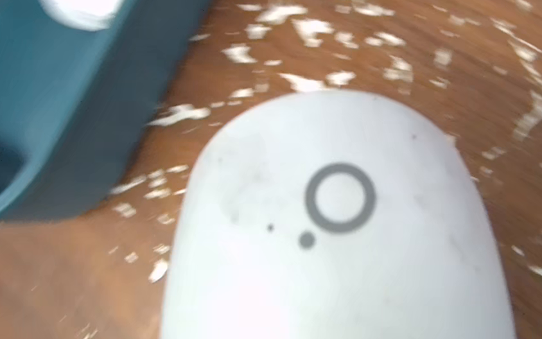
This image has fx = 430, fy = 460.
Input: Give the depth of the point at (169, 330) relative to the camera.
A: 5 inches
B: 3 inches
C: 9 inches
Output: B: 3 inches
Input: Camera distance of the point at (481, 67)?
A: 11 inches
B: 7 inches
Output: B: 7 inches
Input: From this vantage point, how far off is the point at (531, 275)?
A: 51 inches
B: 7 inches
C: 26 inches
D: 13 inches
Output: B: 7 inches
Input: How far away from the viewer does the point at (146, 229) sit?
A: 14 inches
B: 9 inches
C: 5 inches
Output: B: 9 inches
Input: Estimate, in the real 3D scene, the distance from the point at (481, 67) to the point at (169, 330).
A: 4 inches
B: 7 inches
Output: B: 7 inches
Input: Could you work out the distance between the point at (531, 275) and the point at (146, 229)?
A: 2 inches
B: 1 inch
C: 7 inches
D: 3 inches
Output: C: 7 inches
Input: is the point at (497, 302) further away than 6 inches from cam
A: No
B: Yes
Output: A: No
